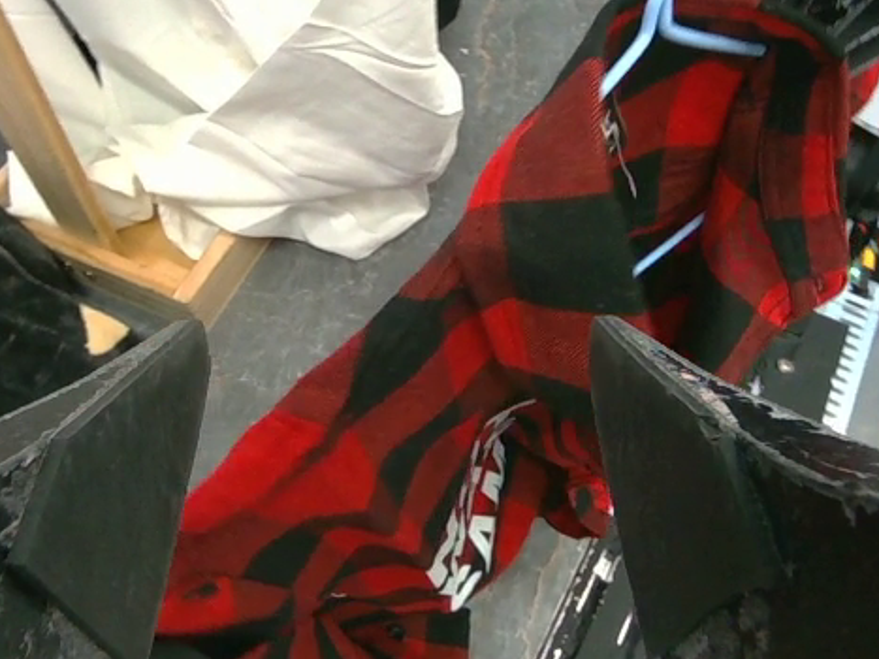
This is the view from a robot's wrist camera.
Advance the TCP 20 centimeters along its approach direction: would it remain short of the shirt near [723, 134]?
No.
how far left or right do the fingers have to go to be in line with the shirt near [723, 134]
12.3 centimeters right.
